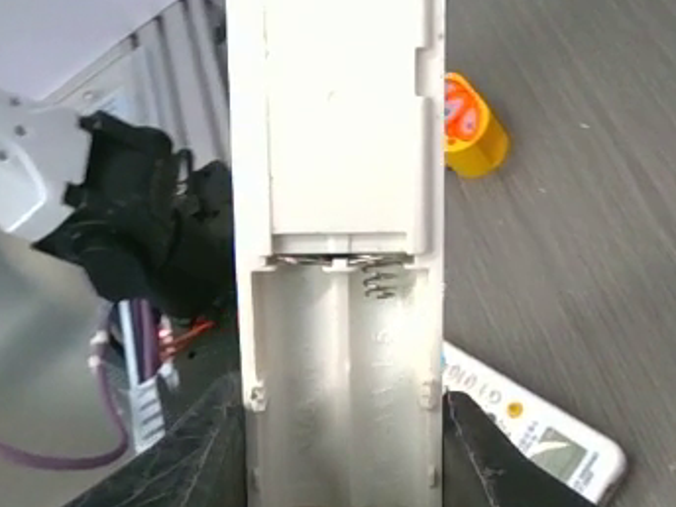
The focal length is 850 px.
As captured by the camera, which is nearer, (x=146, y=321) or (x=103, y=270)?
(x=103, y=270)

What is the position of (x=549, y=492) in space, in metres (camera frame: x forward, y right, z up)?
(0.091, 0.023, -0.026)

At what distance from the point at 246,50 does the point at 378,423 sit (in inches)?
2.18

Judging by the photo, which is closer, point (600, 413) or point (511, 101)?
point (600, 413)

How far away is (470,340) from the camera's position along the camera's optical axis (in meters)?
0.472

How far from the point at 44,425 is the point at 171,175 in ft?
0.787

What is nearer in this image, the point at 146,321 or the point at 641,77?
the point at 641,77

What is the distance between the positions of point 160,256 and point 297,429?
15.48 inches

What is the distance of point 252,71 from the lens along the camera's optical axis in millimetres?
116

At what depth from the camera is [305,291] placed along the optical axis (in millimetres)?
123

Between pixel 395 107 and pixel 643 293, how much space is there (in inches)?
13.80

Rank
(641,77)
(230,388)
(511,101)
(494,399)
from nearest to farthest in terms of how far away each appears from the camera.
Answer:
1. (230,388)
2. (494,399)
3. (641,77)
4. (511,101)

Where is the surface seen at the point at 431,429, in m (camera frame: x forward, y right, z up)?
(0.122, 0.014, -0.026)

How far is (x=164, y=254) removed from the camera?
0.504 meters

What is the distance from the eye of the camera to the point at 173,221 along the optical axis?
0.525m

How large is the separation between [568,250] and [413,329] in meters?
0.361

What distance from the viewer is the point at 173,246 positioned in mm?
523

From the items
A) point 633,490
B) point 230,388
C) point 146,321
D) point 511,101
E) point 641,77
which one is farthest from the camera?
point 146,321

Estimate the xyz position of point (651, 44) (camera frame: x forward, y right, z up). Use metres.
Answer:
(0.494, 0.183, 0.121)

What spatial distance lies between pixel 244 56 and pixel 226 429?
5.0 cm

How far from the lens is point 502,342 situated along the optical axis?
18.15 inches

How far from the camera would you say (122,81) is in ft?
2.542

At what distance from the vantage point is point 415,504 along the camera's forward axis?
0.124 metres
